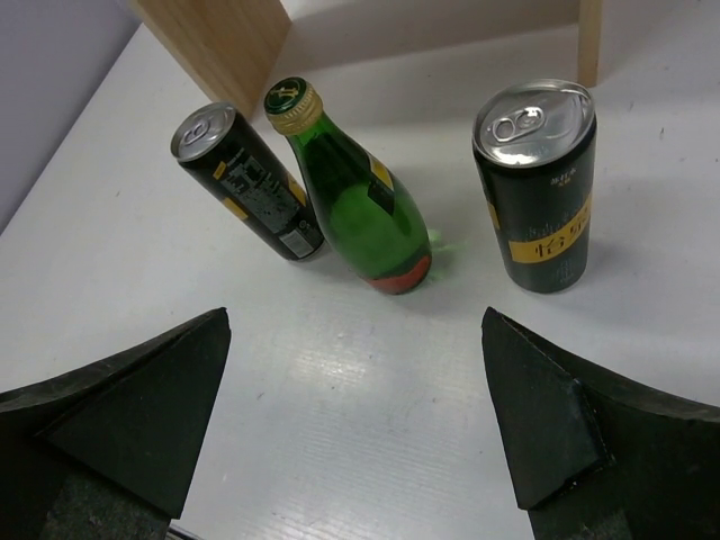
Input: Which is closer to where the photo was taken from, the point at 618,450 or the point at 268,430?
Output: point at 618,450
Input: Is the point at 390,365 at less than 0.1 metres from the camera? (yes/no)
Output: No
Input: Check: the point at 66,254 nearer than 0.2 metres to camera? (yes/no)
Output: No
